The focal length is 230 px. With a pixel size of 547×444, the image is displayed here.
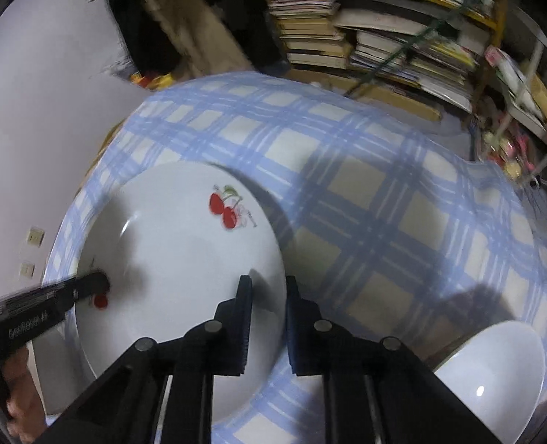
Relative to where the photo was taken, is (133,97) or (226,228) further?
(133,97)

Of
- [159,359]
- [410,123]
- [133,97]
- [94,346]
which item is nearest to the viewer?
[159,359]

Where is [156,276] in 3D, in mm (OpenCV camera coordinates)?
(-88, 41, 151)

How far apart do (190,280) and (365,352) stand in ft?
0.387

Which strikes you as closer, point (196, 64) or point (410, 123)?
point (410, 123)

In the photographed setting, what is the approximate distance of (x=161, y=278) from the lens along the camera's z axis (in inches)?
5.88

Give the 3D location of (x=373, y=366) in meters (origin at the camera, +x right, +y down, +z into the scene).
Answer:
(0.035, 0.050, 0.061)

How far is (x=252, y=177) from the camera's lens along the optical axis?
0.152 metres

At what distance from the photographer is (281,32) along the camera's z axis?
1.825 feet

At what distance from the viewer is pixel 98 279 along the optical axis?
14.4 cm

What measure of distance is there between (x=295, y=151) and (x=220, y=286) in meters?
0.103

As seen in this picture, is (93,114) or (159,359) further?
(93,114)

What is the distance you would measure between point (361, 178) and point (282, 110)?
0.297 feet

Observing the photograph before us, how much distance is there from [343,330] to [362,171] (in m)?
0.100

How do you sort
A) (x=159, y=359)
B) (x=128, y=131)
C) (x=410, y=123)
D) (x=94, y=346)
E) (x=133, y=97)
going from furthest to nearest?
(x=133, y=97), (x=410, y=123), (x=128, y=131), (x=94, y=346), (x=159, y=359)

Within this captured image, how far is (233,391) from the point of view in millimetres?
98

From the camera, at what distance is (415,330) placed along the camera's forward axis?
94mm

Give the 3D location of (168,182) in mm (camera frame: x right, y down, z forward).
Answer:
(-79, -30, 157)

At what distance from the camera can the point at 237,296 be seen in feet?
0.334

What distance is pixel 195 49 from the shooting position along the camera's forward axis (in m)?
0.625

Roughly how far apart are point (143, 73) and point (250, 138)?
83.4 cm

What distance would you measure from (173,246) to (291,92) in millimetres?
176

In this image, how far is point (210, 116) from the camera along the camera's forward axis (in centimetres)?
19.3
